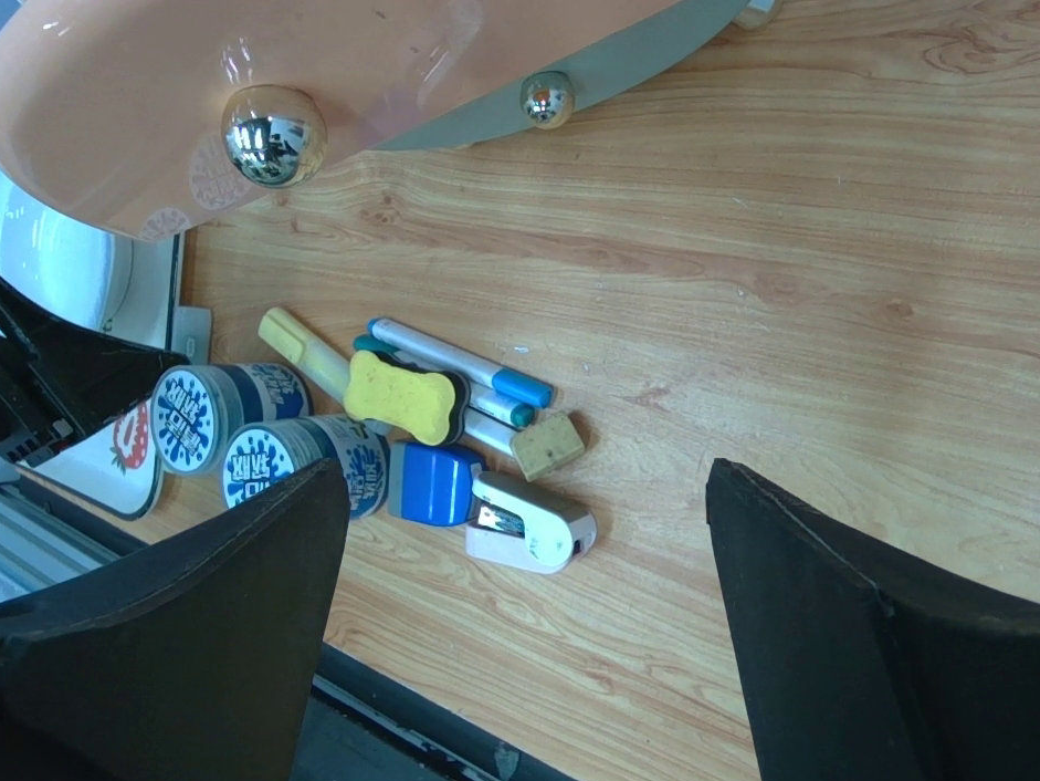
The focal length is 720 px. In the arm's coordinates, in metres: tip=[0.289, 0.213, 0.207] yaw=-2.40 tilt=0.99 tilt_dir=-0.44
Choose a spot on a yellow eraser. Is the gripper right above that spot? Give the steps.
Yellow eraser: at (410, 399)
Going straight down, the gripper lands at: (746, 433)
Error right in the picture ≈ -0.165 m
Error up in the picture ≈ 0.015 m
Picture right, in the arm's axes = (cos(yaw), sin(yaw)) = (cos(-2.40), sin(-2.40)) = (-0.737, -0.675)
Picture up, in the arm's axes = (-sin(yaw), cos(yaw)) = (0.675, -0.737)
Move = error right * picture right + error up * picture up = -0.165 * (-0.737, -0.675) + 0.015 * (0.675, -0.737) = (0.132, 0.100) m
Goal = tip + move = (0.289, 0.213) + (0.132, 0.100) = (0.421, 0.313) m
Distance to move = sqrt(0.132^2 + 0.100^2) = 0.166 m
Lined up (within 0.02 m)? 0.166 >= 0.02, so no
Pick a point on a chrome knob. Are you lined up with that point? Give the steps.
Chrome knob: at (273, 123)
Going straight down, the gripper lands at: (746, 433)
Error right in the picture ≈ -0.049 m
Error up in the picture ≈ 0.076 m
Picture right, in the arm's axes = (cos(yaw), sin(yaw)) = (cos(-2.40), sin(-2.40)) = (-0.737, -0.675)
Picture up, in the arm's axes = (-sin(yaw), cos(yaw)) = (0.675, -0.737)
Move = error right * picture right + error up * picture up = -0.049 * (-0.737, -0.675) + 0.076 * (0.675, -0.737) = (0.087, -0.023) m
Goal = tip + move = (0.289, 0.213) + (0.087, -0.023) = (0.376, 0.190) m
Distance to move = sqrt(0.087^2 + (-0.023)^2) = 0.090 m
Lined up (within 0.02 m)? 0.090 >= 0.02, so no
